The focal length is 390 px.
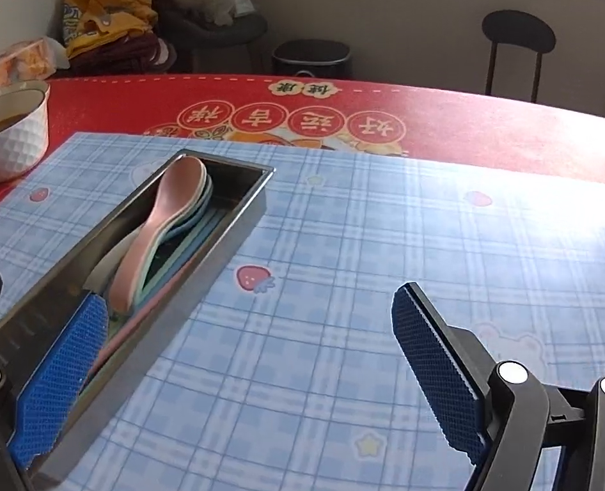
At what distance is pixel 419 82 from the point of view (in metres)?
1.186

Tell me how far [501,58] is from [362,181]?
103.3 cm

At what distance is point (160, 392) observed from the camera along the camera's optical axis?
0.220m

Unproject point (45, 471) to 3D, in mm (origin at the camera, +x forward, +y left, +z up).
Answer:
(163, 137, -137)

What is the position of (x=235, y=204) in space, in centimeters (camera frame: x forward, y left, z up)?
(34.0, 5.9, 3.5)

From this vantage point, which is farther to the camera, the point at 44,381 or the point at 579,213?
the point at 579,213

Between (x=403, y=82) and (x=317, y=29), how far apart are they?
330 mm

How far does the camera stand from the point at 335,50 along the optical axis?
1.068m

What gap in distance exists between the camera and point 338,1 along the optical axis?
105.5 centimetres

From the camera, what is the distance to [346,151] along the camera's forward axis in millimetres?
412

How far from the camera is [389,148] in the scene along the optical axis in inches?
16.46

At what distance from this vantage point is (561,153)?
412 millimetres

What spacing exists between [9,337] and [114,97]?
1.521 ft

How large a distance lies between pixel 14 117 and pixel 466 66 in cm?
124.4

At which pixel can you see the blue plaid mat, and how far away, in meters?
(316, 341), 0.251 meters

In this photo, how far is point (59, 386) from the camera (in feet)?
0.245

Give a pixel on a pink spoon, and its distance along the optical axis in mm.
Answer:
(159, 231), 277 mm

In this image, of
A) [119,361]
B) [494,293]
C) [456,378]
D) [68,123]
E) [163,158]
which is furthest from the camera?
[68,123]

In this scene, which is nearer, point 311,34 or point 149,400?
point 149,400
